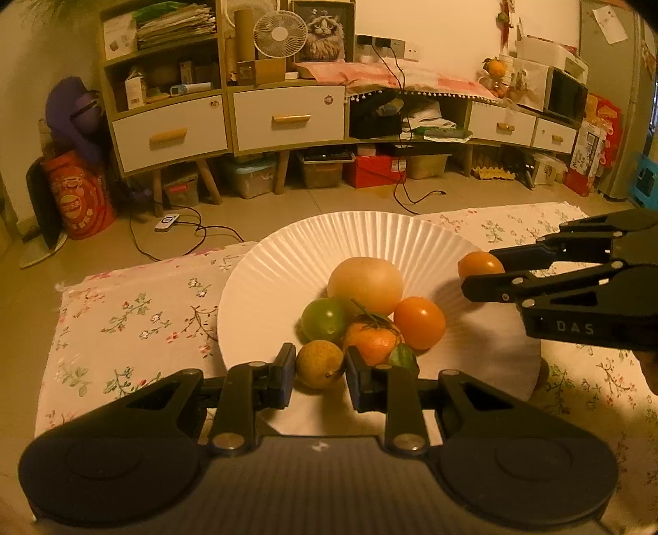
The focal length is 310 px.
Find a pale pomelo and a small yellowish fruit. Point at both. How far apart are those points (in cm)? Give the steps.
Pale pomelo: at (365, 285), depth ≈ 19.0 cm
Small yellowish fruit: at (320, 364), depth ≈ 14.5 cm
Difference in the image plane ≈ 4.7 cm
Depth difference = 19.0 − 14.5 = 4.5 cm
Distance = √(difference in the image plane² + depth difference²) = √(4.7² + 4.5²) = 6.5 cm
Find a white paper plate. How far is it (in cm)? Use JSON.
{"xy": [288, 264], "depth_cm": 23.1}
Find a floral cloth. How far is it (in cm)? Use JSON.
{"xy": [136, 313], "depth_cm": 22.7}
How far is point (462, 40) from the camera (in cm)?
101.3
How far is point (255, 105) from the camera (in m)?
0.83
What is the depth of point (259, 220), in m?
0.96
